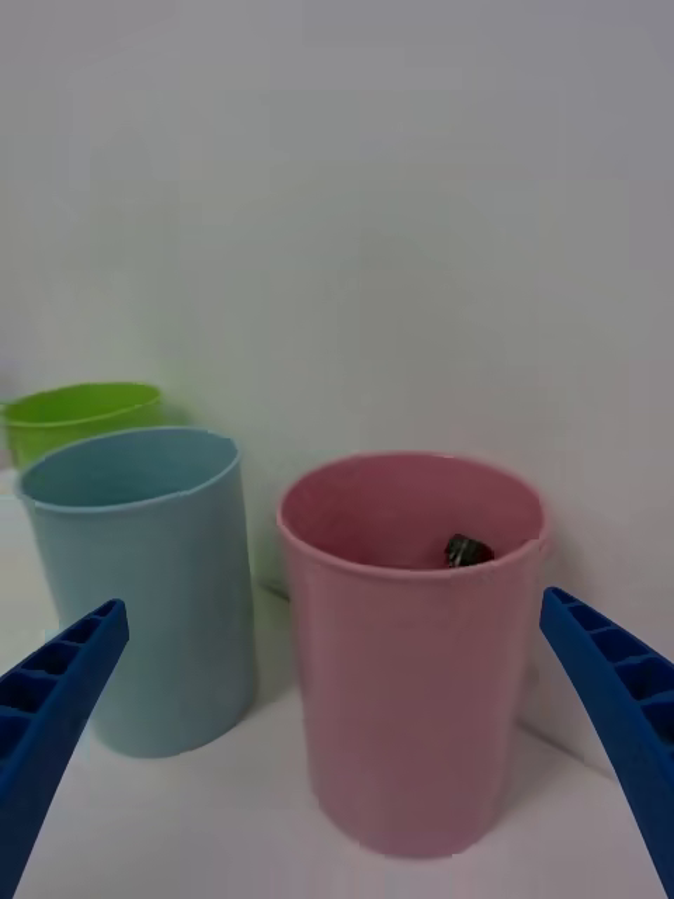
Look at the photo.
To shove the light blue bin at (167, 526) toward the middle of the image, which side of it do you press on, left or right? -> Left.
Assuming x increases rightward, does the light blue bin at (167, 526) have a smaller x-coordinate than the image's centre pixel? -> Yes.
